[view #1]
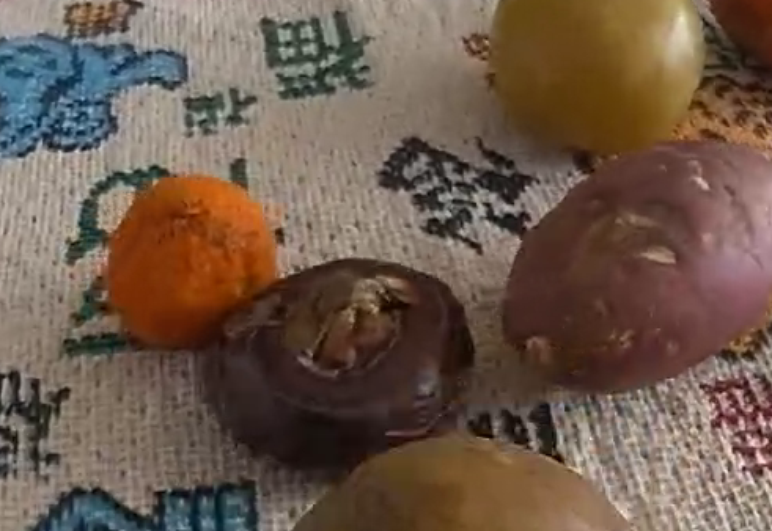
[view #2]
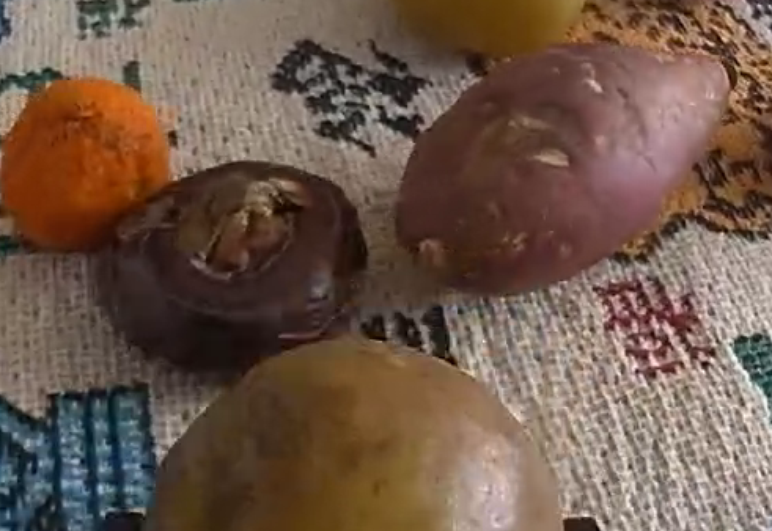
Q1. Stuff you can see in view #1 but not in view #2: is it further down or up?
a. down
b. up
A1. b

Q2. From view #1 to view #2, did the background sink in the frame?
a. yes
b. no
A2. b

